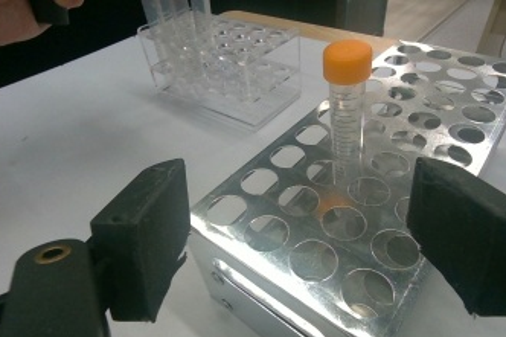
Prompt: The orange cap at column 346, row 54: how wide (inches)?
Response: 0.8 in.

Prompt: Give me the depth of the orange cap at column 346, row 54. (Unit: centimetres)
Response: 13.7 cm.

